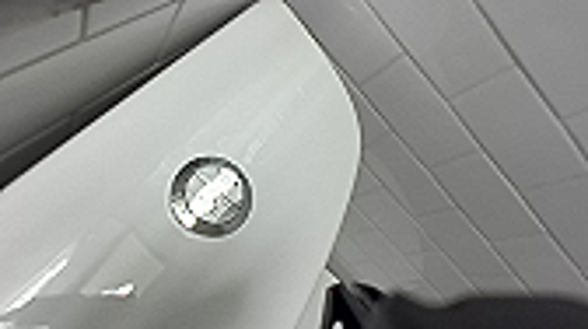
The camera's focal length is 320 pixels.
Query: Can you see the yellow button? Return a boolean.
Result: False
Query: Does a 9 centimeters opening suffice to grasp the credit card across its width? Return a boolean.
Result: This image doesn't seem to have a credit card in it.
Query: Where in the image do you see a flush button, and how far from the camera (in centimeters)?
Result: (211, 194), 23.2 centimeters
